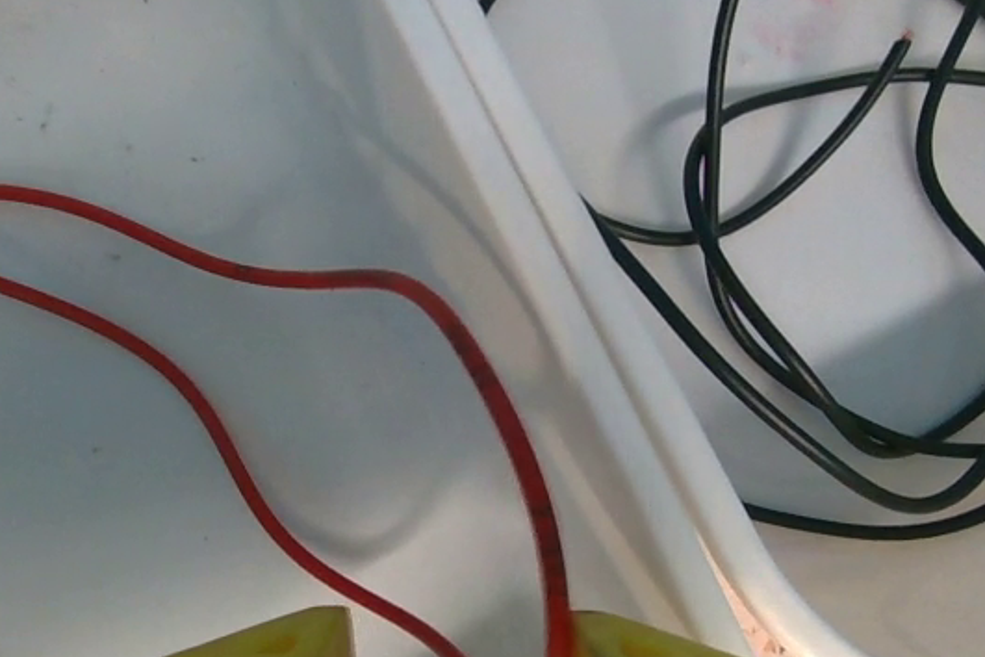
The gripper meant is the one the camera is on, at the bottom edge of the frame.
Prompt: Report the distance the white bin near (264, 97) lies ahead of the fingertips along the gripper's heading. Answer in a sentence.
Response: In the pointing direction, the distance still to close between the jaws and the white bin near (264, 97) is 3.8 in.

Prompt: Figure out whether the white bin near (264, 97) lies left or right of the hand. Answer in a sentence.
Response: The white bin near (264, 97) is positioned to the gripper's left.

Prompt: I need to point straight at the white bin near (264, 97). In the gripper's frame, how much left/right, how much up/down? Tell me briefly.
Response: Move the gripper 1.7 in left and 2.3 in up.

